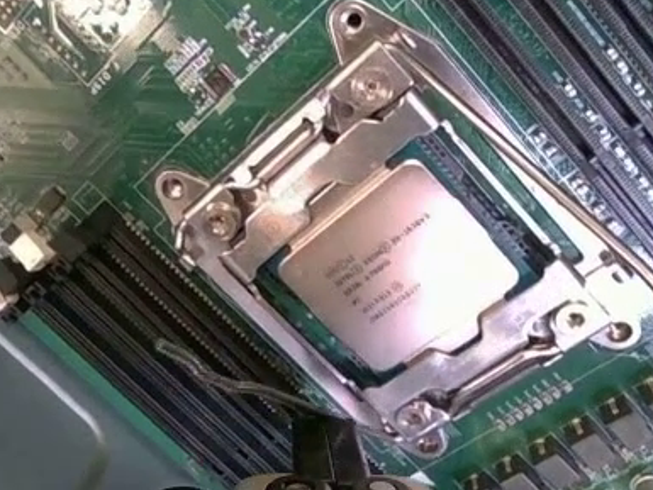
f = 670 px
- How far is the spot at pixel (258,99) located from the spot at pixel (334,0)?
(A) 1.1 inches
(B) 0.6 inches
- (A)
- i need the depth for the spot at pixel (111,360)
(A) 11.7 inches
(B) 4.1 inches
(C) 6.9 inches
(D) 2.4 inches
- (C)
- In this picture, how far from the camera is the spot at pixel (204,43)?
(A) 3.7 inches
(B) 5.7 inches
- (B)
